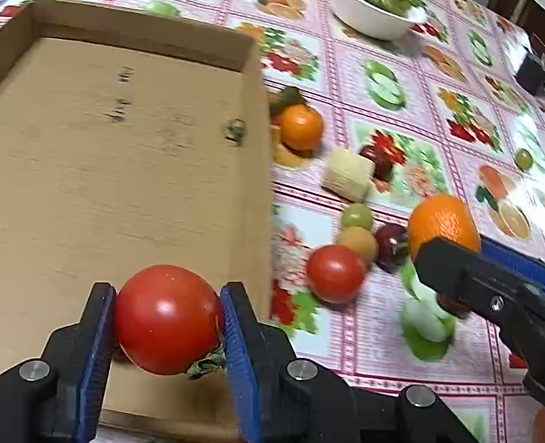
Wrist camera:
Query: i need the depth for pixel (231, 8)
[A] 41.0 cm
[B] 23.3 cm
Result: A
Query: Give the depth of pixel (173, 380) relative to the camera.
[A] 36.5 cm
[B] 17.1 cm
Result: B
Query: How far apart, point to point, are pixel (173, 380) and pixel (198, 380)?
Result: 1.2 cm
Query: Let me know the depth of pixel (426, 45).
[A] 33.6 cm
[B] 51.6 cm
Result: B
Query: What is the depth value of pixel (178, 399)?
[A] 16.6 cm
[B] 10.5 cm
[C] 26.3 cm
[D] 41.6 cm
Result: A
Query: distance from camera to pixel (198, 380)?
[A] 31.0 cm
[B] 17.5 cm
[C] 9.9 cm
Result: B
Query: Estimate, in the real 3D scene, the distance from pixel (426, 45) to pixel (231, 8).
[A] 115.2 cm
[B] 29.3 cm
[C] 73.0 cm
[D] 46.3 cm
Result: B
